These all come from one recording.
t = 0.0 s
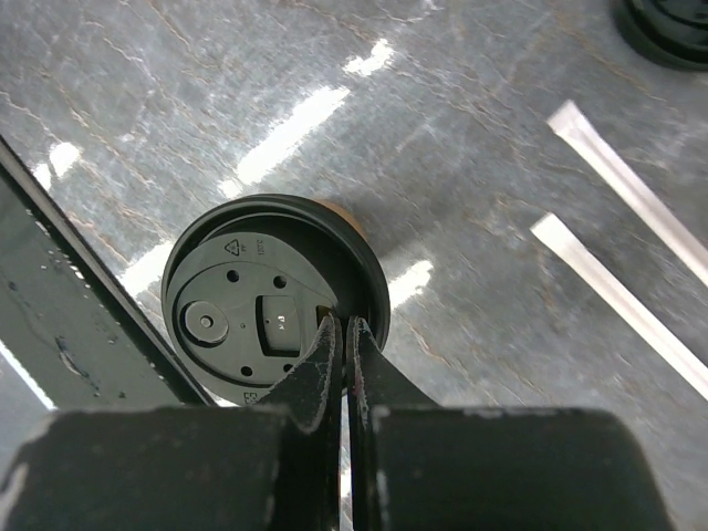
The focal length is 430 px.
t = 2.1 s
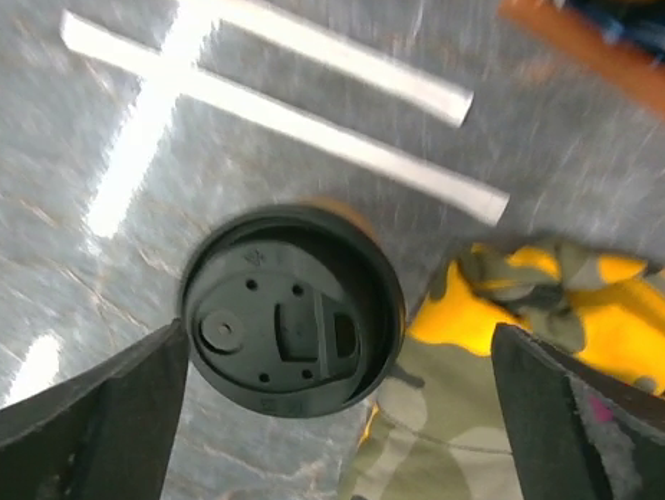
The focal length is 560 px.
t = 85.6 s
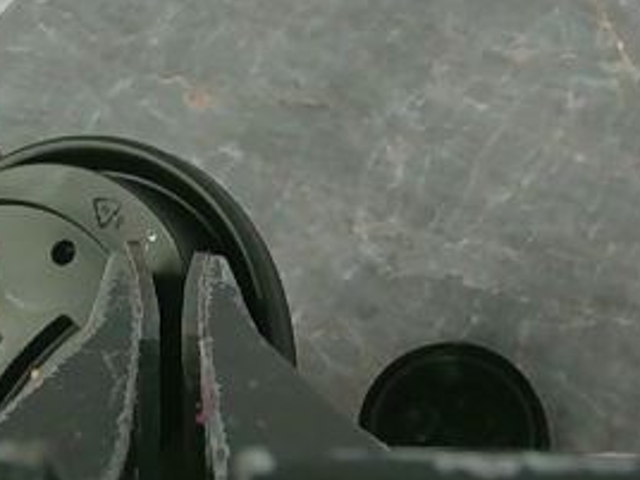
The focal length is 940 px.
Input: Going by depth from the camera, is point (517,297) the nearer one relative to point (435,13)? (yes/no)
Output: yes
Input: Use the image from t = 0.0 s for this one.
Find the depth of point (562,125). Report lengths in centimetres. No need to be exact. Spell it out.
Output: twenty-two centimetres
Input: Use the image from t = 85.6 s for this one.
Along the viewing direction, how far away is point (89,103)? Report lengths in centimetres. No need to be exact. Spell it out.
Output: seventy-one centimetres
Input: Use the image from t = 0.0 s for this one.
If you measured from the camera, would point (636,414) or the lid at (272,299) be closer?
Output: the lid at (272,299)
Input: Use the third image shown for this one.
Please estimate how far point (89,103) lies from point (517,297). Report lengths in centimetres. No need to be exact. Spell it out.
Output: thirty-seven centimetres
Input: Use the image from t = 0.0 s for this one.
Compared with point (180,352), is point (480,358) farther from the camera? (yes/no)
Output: yes
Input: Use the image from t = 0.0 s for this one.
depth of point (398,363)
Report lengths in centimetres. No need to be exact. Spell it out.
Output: twenty-eight centimetres
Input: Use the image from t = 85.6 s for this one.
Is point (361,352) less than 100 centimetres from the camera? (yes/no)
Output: yes
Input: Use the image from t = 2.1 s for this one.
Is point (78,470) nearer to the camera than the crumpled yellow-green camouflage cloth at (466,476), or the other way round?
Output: point (78,470)
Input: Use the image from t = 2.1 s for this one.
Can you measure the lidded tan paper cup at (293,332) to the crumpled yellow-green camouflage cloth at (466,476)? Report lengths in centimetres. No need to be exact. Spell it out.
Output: fifteen centimetres
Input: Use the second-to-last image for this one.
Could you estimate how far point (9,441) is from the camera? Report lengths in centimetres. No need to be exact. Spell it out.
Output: eight centimetres
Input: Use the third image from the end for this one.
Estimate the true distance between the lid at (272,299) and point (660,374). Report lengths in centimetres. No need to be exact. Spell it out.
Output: twenty-three centimetres
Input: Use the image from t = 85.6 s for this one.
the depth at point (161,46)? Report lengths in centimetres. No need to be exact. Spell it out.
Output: seventy-one centimetres
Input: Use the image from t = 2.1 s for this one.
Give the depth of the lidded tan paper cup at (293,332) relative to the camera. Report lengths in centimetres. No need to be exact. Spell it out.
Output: twenty-one centimetres
